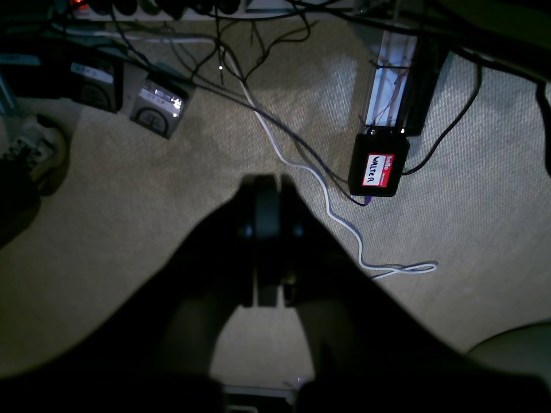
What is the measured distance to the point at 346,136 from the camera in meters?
0.703

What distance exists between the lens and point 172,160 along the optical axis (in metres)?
0.776

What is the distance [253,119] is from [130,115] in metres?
0.281

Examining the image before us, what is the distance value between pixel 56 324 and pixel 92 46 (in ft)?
3.747

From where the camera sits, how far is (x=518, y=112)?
639mm

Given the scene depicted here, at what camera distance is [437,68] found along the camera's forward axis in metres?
0.551

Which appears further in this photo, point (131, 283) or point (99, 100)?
point (131, 283)

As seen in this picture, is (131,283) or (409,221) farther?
(131,283)

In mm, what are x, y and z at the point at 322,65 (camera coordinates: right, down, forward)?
(93, -279, 624)

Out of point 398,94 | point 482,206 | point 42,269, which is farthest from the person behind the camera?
point 42,269

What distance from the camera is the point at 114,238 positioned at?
0.937m

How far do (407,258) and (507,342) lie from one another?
456mm

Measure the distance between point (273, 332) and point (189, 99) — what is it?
31.83 inches

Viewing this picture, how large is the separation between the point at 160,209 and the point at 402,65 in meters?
0.676

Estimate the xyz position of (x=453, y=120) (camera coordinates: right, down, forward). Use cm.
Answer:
(36.5, -17.7, 65.4)

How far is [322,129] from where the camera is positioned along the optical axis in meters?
0.699

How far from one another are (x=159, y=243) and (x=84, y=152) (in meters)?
0.326

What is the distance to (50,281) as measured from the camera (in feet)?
3.539

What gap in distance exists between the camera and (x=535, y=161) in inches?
27.33

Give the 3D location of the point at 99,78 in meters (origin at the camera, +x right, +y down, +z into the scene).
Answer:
(-0.374, -0.271, 0.648)

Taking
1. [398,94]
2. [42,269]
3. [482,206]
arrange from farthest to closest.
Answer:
1. [42,269]
2. [482,206]
3. [398,94]

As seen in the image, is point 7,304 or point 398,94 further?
point 7,304

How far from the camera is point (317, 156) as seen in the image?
0.738 m
